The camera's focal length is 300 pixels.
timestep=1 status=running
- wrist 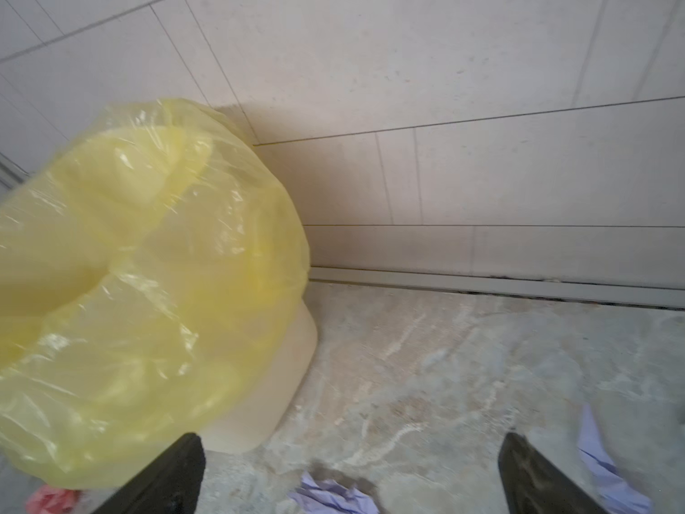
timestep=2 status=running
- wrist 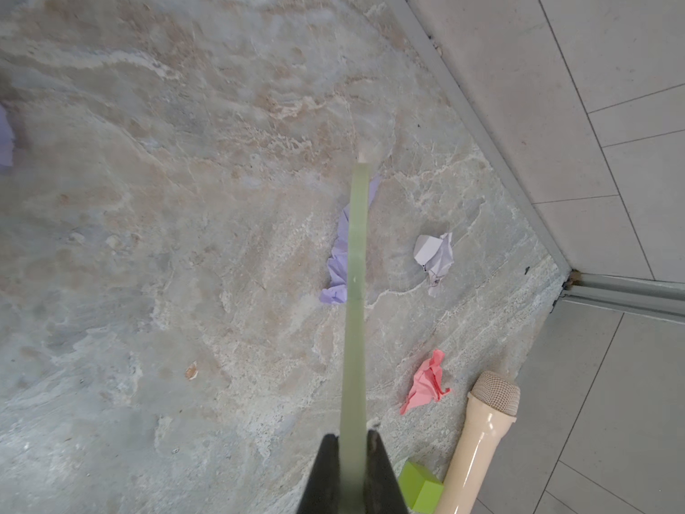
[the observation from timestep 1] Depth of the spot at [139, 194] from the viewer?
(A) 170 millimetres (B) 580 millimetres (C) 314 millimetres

(C) 314 millimetres

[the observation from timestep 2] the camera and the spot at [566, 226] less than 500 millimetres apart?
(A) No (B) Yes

(B) Yes

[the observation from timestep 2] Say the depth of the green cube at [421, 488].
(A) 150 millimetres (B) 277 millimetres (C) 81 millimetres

(B) 277 millimetres

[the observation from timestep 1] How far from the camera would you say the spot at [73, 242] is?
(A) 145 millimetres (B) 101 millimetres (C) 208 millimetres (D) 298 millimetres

(D) 298 millimetres

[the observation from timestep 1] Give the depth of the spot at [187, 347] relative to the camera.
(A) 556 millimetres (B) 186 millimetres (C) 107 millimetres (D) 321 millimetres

(B) 186 millimetres

